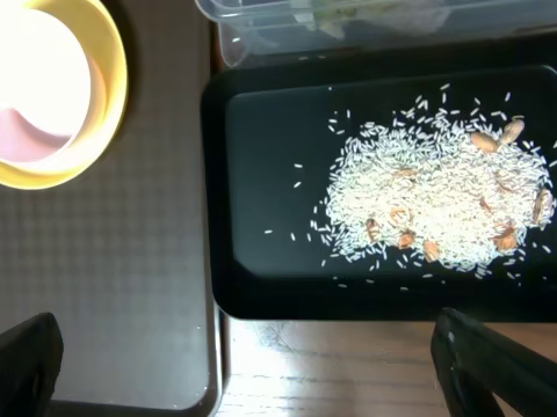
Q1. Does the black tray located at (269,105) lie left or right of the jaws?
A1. Right.

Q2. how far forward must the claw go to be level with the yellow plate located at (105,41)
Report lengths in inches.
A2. 10.6in.

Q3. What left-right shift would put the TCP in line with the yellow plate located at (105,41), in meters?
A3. Left by 0.114m.

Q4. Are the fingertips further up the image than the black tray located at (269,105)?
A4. Nope.

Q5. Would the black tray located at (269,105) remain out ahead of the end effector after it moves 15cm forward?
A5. Yep.

